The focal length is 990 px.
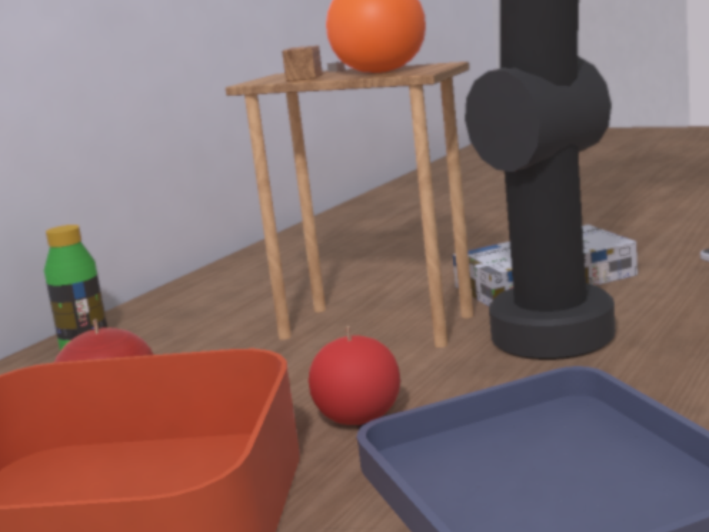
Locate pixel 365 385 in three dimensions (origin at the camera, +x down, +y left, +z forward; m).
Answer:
(0.083, -0.008, 0.690)

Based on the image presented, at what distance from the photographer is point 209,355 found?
2.322ft

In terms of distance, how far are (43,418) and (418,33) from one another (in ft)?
1.362

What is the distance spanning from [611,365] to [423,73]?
27.5cm

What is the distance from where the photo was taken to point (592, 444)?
2.109 feet

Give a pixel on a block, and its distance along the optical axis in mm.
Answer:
(302, 63), 834 mm

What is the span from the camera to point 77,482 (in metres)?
0.683

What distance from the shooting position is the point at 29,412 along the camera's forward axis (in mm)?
728

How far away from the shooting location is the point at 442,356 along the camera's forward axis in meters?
0.825

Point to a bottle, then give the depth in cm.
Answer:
[72, 285], 91.8 cm

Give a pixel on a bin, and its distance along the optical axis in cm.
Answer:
(86, 456), 72.0 cm

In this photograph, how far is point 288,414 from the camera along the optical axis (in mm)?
655

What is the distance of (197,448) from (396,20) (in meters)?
0.364

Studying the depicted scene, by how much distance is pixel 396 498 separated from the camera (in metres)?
0.590

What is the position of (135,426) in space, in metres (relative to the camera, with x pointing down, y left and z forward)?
(0.116, 0.159, 0.731)

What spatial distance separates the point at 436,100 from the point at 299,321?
2.701 feet

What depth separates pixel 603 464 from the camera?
616mm
